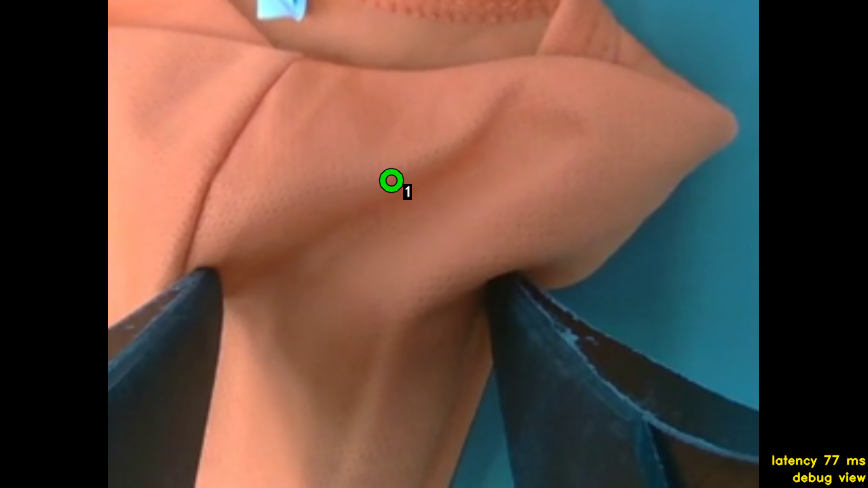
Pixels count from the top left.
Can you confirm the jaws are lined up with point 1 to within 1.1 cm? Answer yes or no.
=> No
